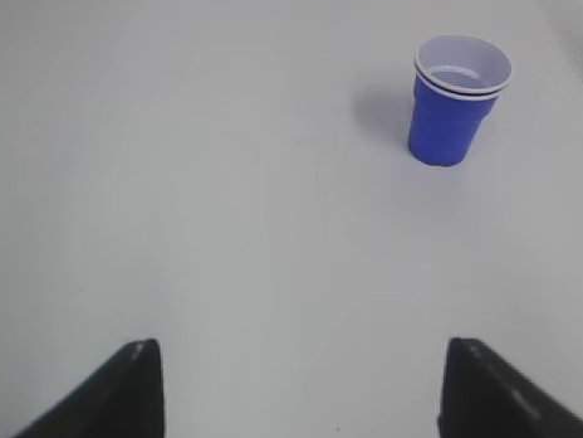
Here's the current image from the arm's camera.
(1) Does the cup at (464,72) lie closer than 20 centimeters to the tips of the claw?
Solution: No
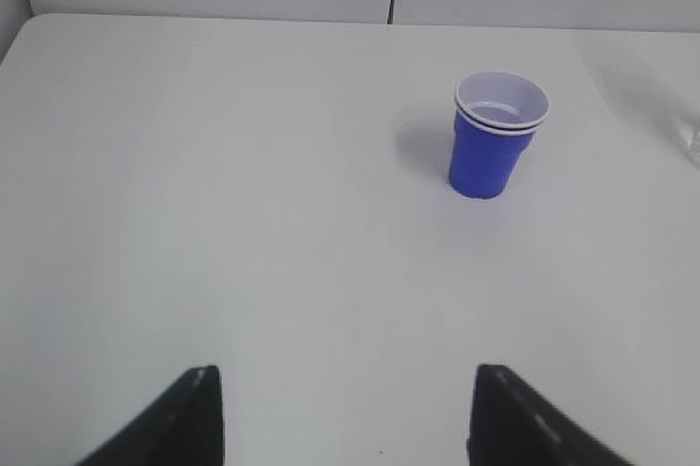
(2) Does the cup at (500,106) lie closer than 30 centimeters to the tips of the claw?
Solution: No
